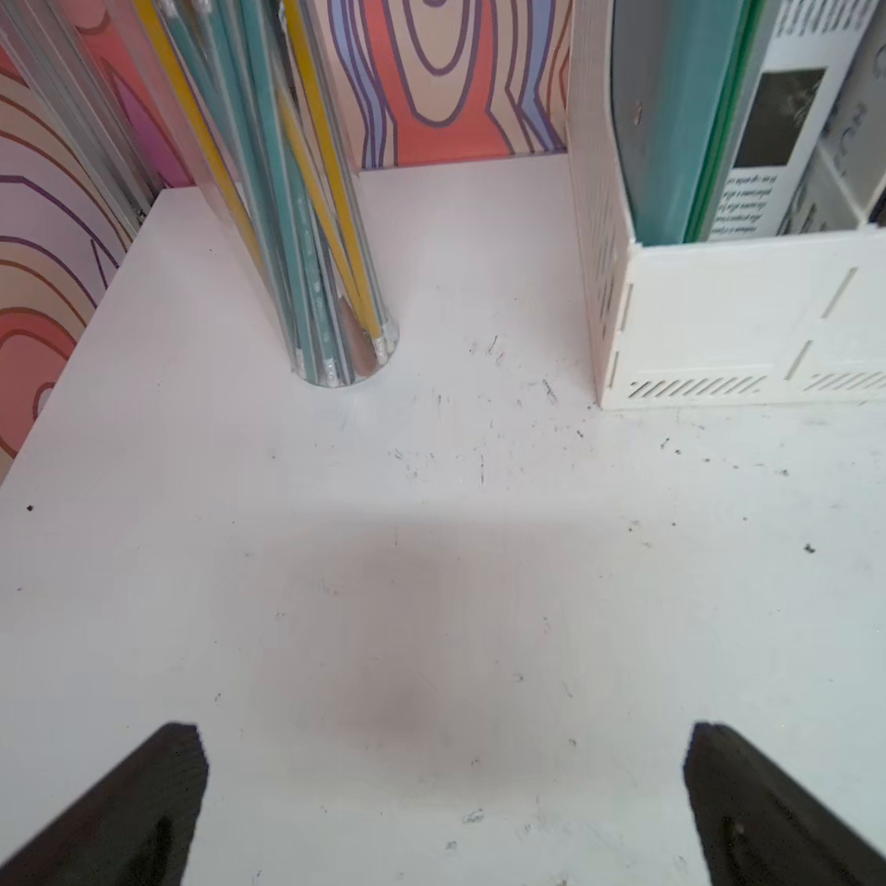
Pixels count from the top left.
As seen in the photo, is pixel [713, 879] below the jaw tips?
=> yes
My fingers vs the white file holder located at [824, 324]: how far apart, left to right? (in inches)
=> 6 right
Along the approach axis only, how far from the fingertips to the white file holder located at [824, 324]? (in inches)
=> 6
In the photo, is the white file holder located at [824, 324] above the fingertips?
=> yes
